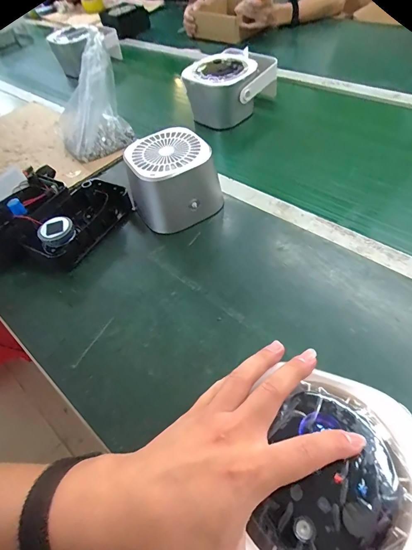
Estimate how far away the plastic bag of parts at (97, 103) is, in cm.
64.3
